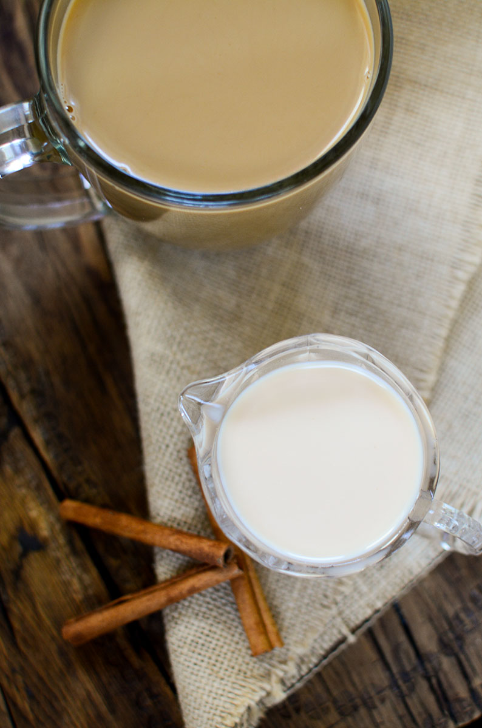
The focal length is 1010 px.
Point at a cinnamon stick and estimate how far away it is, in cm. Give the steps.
Location: (246, 589)
Opposite edges: (190, 447), (269, 649)
Size in pixels = sqrt((269 - 190)^2 + (649 - 447)^2) = 217 px
Real size: about 7.7 cm
Depth = focal length * real size / size in pixels = 1010 * 7.7 / 217 = 35.8 cm
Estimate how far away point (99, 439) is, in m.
0.386
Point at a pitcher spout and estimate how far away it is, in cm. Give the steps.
Location: (200, 404)
Opposite edges: (190, 434), (210, 379)
Size in pixels = sqrt((210 - 190)^2 + (434 - 379)^2) = 59 px
Real size: about 1.9 cm
Depth = focal length * real size / size in pixels = 1010 * 1.9 / 59 = 32.5 cm
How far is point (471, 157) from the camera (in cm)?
36.6
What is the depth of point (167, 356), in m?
0.370
